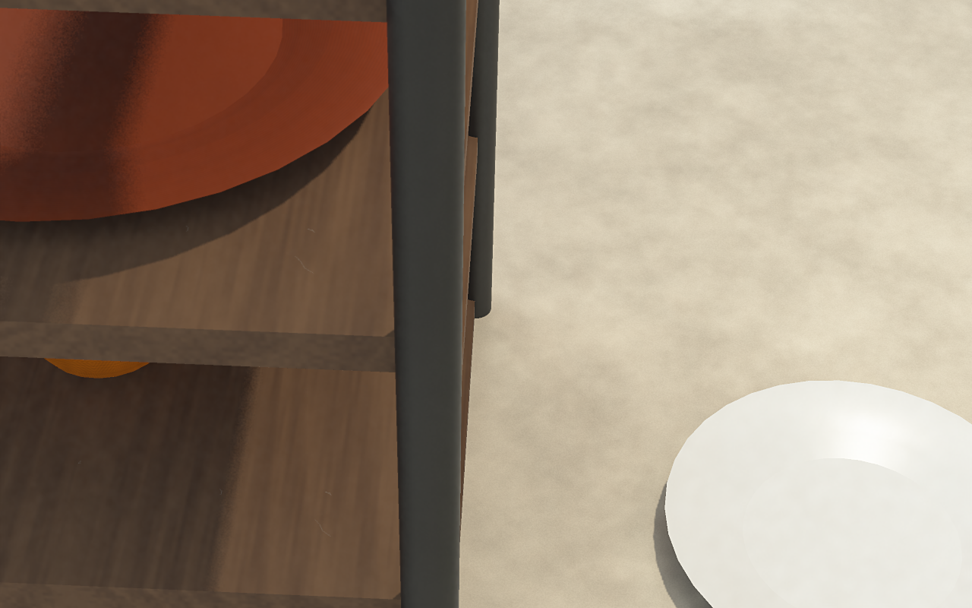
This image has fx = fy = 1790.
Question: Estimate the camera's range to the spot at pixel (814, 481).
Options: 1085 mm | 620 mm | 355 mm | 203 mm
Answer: 1085 mm

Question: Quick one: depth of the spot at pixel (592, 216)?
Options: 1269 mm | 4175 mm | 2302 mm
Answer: 1269 mm

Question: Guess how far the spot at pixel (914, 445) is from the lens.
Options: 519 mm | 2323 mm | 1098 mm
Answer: 1098 mm

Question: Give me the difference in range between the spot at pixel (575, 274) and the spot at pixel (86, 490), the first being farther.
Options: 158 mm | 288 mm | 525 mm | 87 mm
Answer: 525 mm

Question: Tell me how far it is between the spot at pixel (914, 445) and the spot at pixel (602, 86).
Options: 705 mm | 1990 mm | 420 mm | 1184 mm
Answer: 420 mm

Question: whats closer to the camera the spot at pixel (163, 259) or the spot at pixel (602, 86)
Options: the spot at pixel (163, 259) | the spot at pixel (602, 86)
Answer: the spot at pixel (163, 259)

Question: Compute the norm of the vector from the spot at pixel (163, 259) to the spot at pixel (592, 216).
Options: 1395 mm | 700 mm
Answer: 700 mm

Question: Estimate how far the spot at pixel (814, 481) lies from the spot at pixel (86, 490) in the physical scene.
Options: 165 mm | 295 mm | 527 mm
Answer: 527 mm

